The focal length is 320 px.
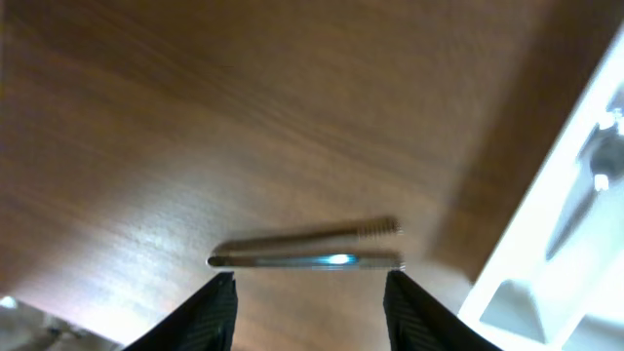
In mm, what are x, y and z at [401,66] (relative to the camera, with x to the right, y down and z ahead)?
(83, -104, 298)

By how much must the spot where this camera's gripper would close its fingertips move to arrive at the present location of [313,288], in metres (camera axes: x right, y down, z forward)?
(0.002, 0.100, 0.282)

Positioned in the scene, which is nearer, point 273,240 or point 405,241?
point 405,241

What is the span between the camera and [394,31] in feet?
0.956

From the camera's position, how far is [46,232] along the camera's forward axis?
0.422 metres

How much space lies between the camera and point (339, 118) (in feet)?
1.052

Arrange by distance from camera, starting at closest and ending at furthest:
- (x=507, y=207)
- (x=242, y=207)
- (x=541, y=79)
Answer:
(x=541, y=79) < (x=507, y=207) < (x=242, y=207)

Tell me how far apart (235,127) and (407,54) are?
0.188 m

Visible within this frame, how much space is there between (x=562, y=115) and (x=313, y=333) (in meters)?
0.358

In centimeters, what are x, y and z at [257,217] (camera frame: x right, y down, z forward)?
(-6.3, 4.8, 36.5)

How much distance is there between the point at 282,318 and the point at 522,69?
0.375 m

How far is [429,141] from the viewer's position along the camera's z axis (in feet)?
1.025

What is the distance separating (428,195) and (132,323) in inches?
17.05

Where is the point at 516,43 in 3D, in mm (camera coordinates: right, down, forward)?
(181, -118, 279)

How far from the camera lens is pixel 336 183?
339mm

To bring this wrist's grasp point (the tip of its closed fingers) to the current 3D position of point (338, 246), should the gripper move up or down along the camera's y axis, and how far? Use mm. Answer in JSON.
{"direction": "down", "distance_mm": 45}

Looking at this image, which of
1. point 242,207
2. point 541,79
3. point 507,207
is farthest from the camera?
point 242,207

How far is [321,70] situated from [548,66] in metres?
0.204

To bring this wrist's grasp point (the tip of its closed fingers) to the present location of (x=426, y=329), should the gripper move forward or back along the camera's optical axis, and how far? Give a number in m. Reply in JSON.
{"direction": "back", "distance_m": 0.032}

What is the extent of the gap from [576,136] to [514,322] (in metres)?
0.187

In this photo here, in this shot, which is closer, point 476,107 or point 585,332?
point 476,107

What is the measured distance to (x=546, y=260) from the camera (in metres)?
0.324

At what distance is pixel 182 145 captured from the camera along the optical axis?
0.356 m

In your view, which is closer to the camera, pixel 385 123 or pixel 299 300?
pixel 385 123

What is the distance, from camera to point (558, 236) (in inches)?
12.40

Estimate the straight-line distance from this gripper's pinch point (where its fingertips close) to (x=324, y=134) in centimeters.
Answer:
24.5

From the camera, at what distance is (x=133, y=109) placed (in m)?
0.354
